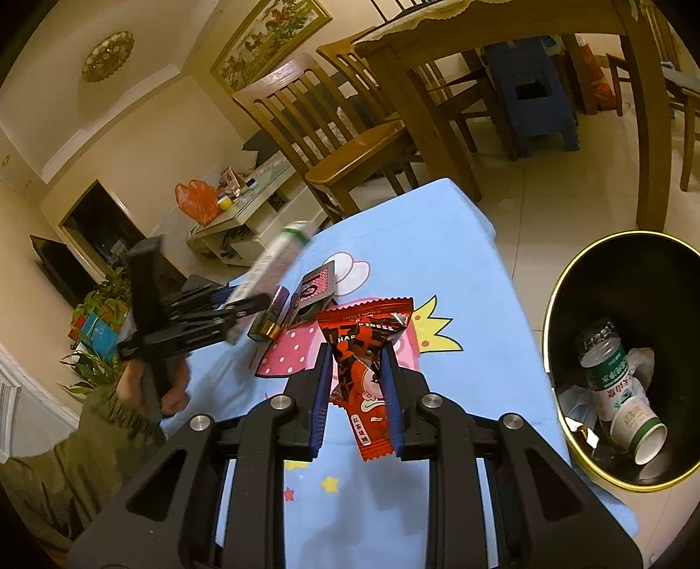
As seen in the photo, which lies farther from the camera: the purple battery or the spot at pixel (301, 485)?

The purple battery, by depth.

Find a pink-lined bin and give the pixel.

This photo doesn't show any pink-lined bin.

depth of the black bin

Its depth is about 20.0 cm.

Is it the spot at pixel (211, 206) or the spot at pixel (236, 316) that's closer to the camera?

The spot at pixel (236, 316) is the nearer one.

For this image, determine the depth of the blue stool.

The depth is 81.6 cm.

